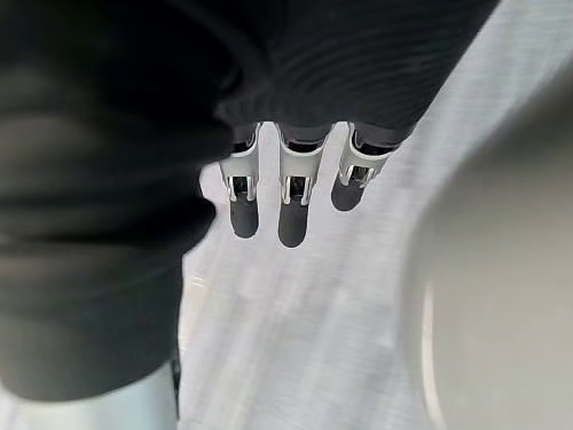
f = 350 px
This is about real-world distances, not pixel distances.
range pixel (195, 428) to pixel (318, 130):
713mm.
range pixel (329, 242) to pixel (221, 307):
259mm.
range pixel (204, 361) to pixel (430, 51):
712mm.
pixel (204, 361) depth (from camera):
669mm.
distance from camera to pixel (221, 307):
685mm.
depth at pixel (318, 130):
117mm.
